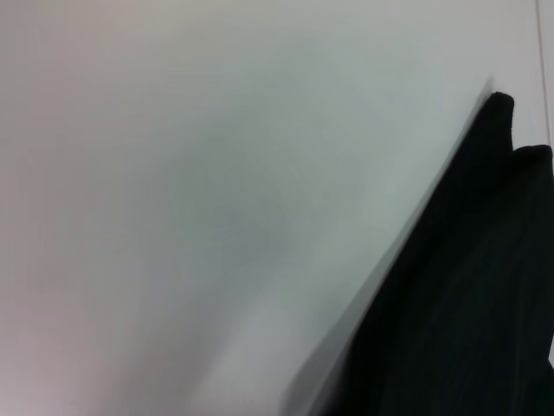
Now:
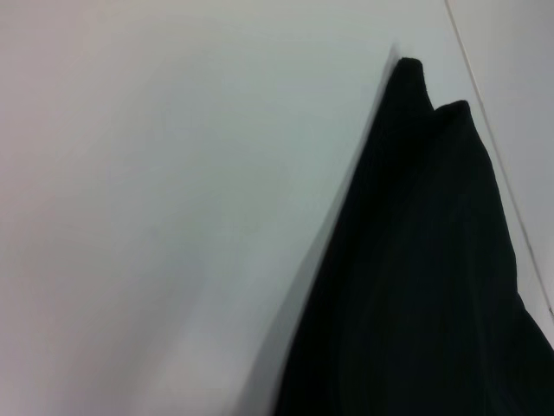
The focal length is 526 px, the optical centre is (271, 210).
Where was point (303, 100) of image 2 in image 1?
[402, 113]
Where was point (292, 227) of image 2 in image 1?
[367, 232]
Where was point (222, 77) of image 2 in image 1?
[341, 74]
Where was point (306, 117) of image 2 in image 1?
[402, 129]
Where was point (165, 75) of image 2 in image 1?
[297, 61]
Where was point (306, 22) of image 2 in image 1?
[421, 38]
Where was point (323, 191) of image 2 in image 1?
[400, 205]
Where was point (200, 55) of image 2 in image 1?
[328, 49]
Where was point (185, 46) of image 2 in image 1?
[319, 37]
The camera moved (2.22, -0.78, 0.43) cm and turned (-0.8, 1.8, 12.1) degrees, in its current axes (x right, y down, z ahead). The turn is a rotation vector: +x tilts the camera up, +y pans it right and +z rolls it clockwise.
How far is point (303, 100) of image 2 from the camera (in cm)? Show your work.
Match in image 1: (402, 113)
Lens distortion: small
Corrected for the turn = (402, 113) rotated by (0.8, -1.8, -12.1) degrees = (361, 83)
Disparity in x = 361 - 303 = 58 px
Pixels from centre = 361 - 271 = 90 px
Depth = (focal length * move right - pixels from centre * move ahead) / disparity = (526 * 2.22 - 90 * 0.43) / 58 = (1167.72 - 38.7) / 58 = 1129.02 / 58 = 19.5 cm
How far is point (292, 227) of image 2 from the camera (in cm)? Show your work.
Match in image 1: (367, 232)
Lens distortion: small
Corrected for the turn = (367, 232) rotated by (0.8, -1.8, -12.1) degrees = (352, 206)
Disparity in x = 352 - 292 = 60 px
Pixels from centre = 352 - 271 = 81 px
Depth = (focal length * move right - pixels from centre * move ahead) / disparity = (526 * 2.22 - 81 * 0.43) / 60 = (1167.72 - 34.83) / 60 = 1132.89 / 60 = 18.9 cm
